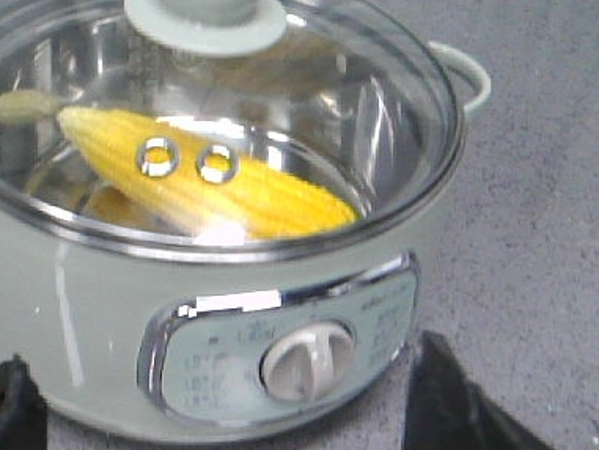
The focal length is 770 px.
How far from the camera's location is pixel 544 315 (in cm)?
45.6

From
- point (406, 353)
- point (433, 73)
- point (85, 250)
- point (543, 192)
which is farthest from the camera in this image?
point (543, 192)

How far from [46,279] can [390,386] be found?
197 mm

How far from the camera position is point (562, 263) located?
1.615ft

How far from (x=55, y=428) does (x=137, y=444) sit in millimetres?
40

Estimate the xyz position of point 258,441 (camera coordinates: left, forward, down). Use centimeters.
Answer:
(2.0, 36.6, 10.3)

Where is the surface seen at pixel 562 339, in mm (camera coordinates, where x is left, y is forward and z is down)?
(-146, 443, 64)

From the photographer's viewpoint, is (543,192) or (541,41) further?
(541,41)

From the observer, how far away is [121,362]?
29.4 cm

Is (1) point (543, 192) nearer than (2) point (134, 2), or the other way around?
(2) point (134, 2)

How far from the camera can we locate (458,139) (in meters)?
0.34

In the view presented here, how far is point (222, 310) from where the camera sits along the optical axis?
0.27 m

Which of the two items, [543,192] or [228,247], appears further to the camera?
[543,192]

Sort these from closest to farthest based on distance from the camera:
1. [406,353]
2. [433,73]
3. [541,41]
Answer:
[433,73] < [406,353] < [541,41]

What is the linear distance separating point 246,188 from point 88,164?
0.10 metres

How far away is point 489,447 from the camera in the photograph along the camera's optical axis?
9.5 centimetres

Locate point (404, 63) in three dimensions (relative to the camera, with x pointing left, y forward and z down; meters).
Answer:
(-0.051, 0.385, -0.079)

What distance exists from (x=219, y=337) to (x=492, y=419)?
19.0 centimetres

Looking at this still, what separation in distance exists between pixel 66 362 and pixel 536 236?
0.32 metres

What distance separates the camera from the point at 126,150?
0.38 metres

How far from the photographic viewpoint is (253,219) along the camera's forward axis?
1.143 ft

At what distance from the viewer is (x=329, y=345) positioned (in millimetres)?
294

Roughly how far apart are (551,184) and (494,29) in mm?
236
